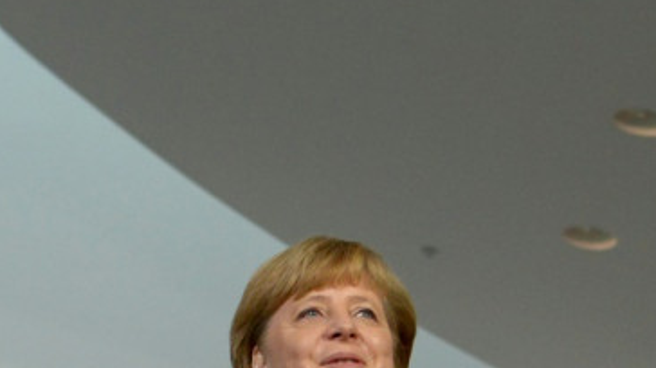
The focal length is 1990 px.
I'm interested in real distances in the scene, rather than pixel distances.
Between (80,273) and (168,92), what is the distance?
98.2 inches

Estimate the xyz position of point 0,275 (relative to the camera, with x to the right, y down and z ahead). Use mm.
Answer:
(-1512, 421, 9140)

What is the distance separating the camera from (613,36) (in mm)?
5804

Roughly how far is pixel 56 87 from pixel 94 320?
46.6 inches

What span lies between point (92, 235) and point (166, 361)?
71 centimetres

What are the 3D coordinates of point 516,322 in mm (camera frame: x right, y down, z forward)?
(785, 575, 8342)

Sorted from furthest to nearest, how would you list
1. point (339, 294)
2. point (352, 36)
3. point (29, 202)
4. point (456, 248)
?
point (29, 202) → point (456, 248) → point (352, 36) → point (339, 294)

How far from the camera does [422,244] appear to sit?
25.8 ft

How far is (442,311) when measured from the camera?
8.51 m

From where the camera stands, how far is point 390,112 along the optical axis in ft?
22.2

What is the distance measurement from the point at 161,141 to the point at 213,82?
74 cm

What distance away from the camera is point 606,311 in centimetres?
800

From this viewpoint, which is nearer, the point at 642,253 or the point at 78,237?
the point at 642,253

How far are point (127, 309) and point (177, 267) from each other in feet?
1.11

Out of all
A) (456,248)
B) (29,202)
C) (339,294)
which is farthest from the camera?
(29,202)

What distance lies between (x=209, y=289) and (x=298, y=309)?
22.1 ft

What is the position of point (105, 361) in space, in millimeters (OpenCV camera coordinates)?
(-1036, 827, 9230)

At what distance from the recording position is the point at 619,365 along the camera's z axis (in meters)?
8.45

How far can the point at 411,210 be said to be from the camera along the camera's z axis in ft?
24.8

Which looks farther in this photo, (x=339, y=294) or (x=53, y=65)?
(x=53, y=65)

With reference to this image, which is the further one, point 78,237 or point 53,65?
point 78,237

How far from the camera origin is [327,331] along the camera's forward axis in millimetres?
2944

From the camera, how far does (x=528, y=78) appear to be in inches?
246
